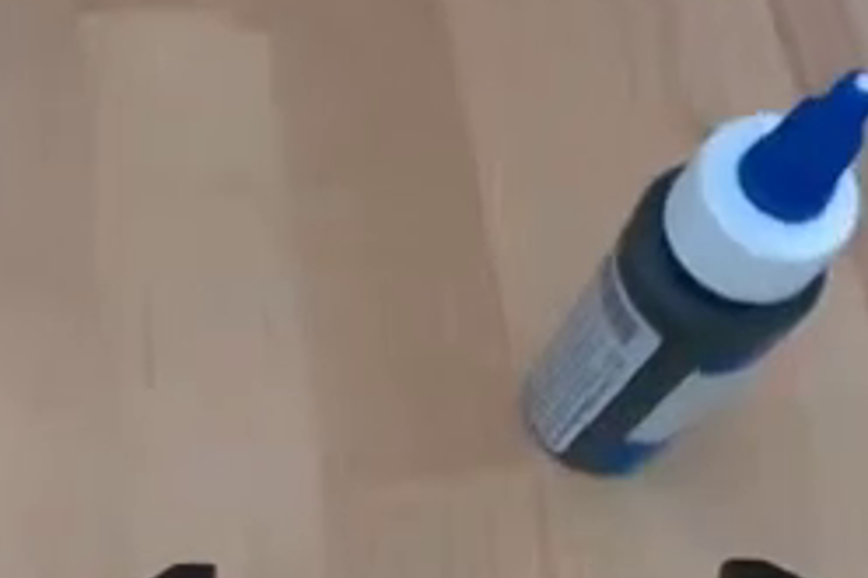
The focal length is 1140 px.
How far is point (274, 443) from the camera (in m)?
0.254
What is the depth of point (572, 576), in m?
0.251
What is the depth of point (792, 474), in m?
0.269
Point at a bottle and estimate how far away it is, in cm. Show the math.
Pixel: (687, 306)
Endpoints: (644, 196), (785, 338)
Apparent span = sqrt((785 - 644)**2 + (338 - 196)**2) = 200 px
Actual span ~ 3.4 cm
Distance from the camera = focal length * actual span / apparent span = 1140 * 3.4 / 200 = 19.4 cm
